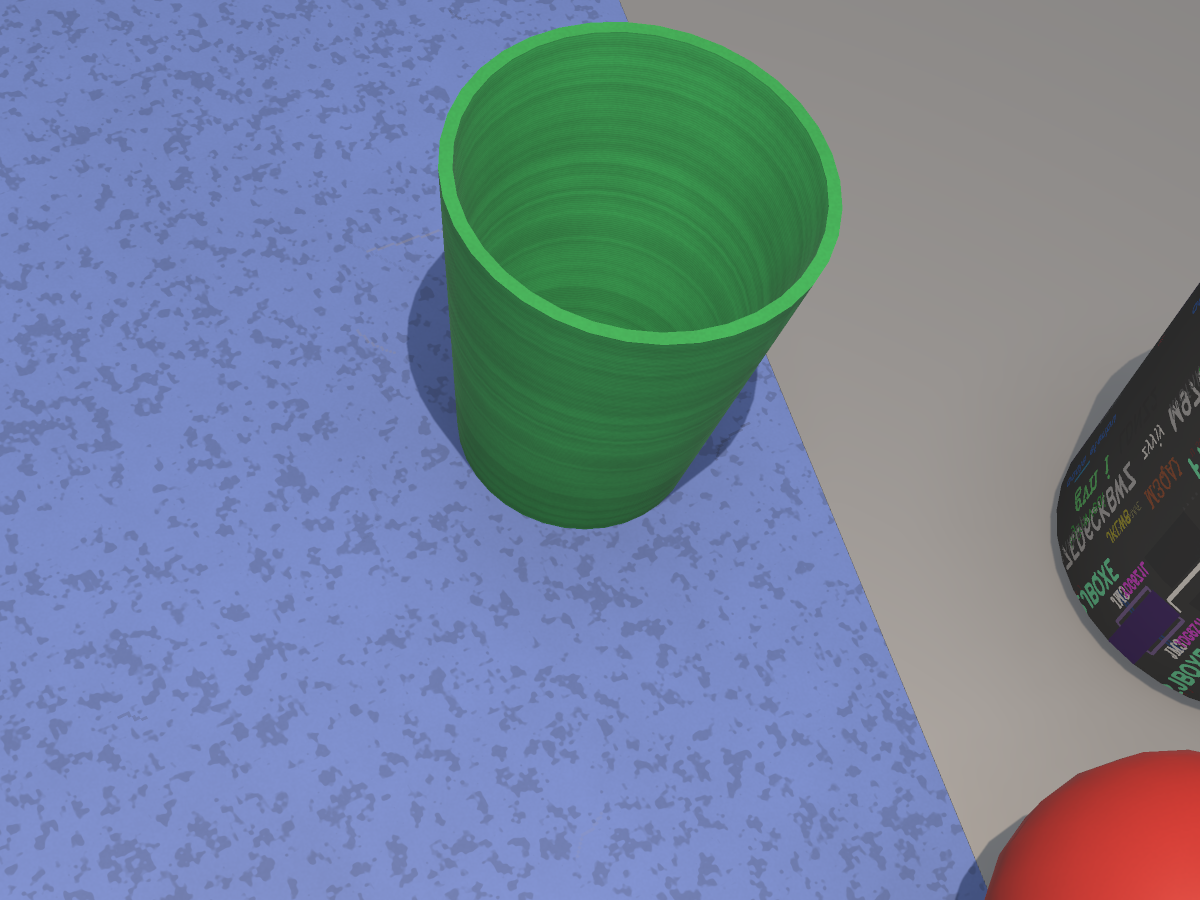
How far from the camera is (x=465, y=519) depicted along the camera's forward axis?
18.37 inches

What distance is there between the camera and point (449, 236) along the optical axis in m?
0.395

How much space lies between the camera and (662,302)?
18.87 inches

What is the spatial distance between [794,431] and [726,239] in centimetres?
6.6

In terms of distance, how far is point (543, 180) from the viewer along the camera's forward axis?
44.9cm

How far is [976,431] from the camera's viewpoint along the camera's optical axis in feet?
1.651

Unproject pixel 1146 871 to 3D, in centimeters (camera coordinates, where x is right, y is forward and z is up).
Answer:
(10.5, 36.6, -8.1)

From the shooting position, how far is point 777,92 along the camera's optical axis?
0.418m

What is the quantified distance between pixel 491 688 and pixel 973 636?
121 mm

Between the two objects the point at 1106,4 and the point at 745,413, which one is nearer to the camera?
the point at 745,413

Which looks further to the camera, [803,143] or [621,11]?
[621,11]

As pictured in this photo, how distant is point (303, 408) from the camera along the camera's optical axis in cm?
47.6

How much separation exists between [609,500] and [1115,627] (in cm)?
12.8

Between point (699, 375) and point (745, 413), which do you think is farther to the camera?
point (745, 413)

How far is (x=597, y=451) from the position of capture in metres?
0.427

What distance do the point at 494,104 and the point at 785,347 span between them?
127 mm

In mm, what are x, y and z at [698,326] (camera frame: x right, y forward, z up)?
(25, 472, 31)
